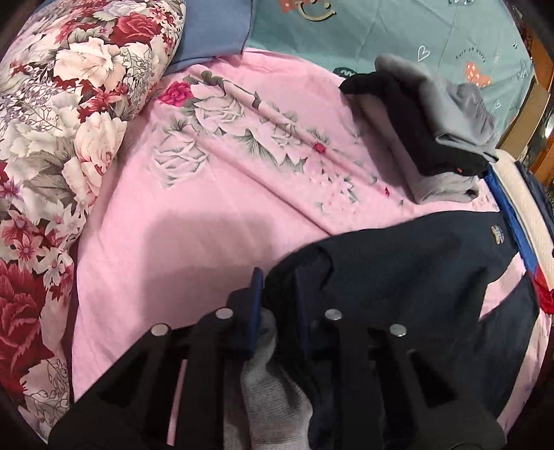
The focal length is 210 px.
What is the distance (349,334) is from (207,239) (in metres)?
0.114

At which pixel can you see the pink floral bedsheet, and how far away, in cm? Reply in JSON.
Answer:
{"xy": [194, 207], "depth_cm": 15.5}

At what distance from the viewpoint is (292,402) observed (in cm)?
8.2

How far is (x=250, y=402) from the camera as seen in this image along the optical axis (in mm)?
82

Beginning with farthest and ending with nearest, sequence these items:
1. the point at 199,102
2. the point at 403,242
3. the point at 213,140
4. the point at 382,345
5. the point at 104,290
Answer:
the point at 199,102 > the point at 213,140 > the point at 403,242 > the point at 104,290 > the point at 382,345

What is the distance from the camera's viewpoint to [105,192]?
0.452 feet

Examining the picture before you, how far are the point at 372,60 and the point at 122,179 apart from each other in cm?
51.7

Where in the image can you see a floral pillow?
(59, 131)

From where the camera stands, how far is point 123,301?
0.344 feet

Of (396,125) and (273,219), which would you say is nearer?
(273,219)

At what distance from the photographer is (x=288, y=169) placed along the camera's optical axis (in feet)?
0.654

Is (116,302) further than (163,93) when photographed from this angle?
No

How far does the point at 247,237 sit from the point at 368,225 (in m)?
0.114

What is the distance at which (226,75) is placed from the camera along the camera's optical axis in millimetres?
258

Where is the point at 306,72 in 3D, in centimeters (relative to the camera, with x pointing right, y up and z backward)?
(5.1, 25.8, -30.3)

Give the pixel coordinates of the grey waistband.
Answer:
[270,391]

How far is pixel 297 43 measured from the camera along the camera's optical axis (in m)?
0.332

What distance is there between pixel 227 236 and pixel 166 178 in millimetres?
76

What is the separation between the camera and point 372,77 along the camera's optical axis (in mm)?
217

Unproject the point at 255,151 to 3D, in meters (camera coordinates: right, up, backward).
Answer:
(-0.021, 0.068, -0.202)
